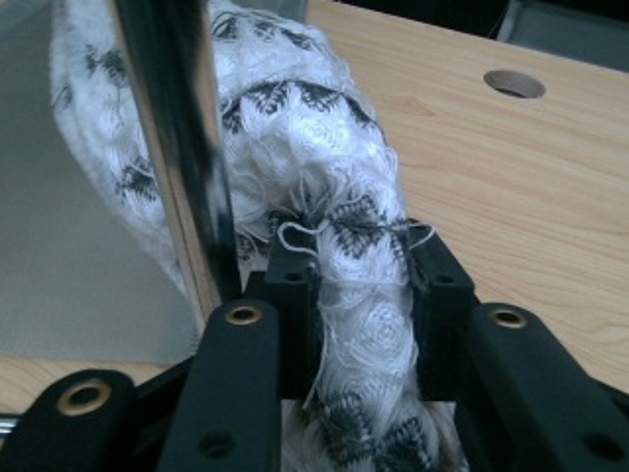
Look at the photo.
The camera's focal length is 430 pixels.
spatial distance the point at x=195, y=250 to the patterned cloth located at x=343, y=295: 3.0 centimeters
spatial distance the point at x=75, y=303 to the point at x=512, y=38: 158.9 centimeters
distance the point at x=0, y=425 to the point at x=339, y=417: 13.1 centimeters
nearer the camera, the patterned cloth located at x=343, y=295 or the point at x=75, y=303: the patterned cloth located at x=343, y=295
